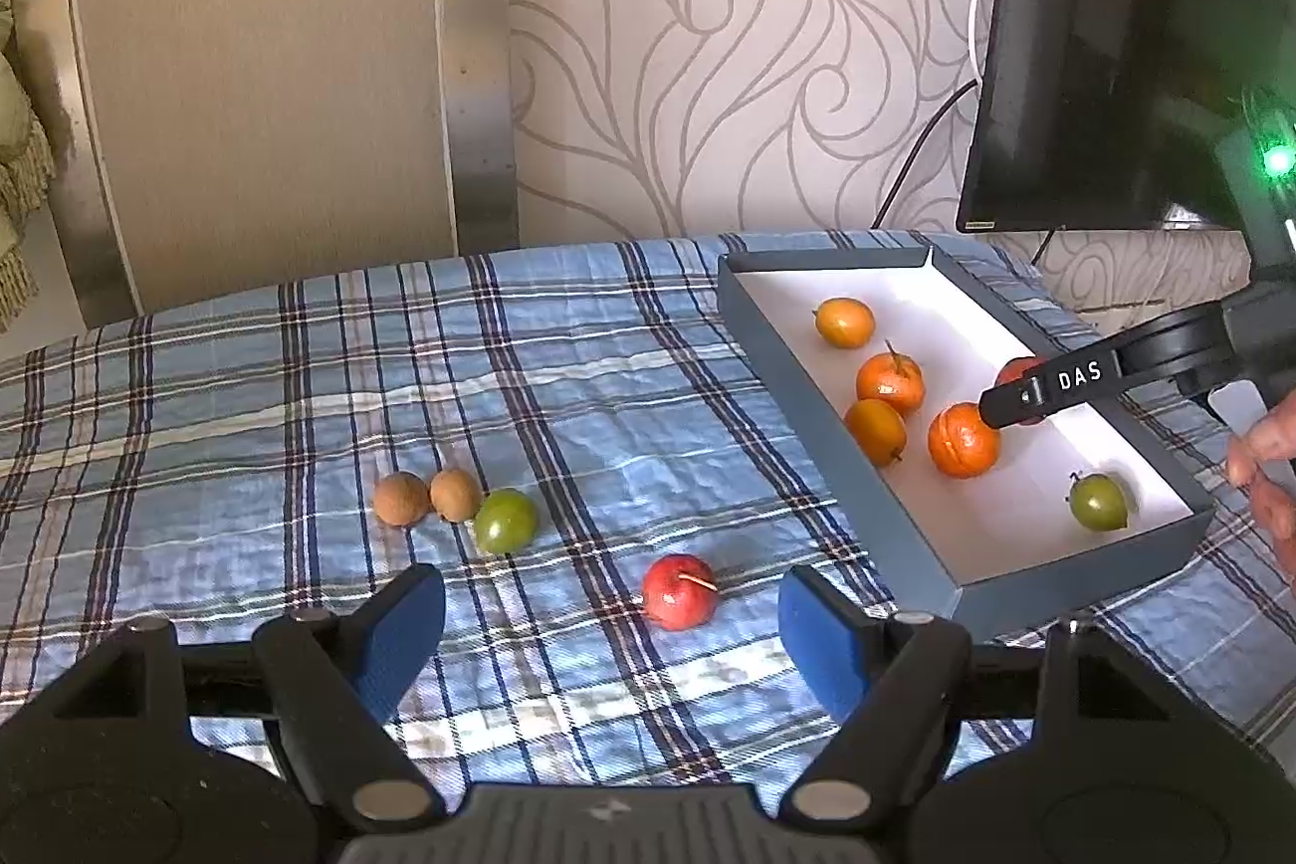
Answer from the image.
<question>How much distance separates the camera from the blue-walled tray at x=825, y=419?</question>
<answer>about 0.343 m</answer>
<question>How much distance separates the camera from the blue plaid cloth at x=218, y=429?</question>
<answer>about 0.382 m</answer>
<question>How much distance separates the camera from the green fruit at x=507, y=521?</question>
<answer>about 0.312 m</answer>
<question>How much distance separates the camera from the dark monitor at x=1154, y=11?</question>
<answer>about 0.595 m</answer>
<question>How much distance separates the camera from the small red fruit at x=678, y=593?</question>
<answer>about 0.274 m</answer>
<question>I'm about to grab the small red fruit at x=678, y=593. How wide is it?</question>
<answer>about 0.030 m</answer>
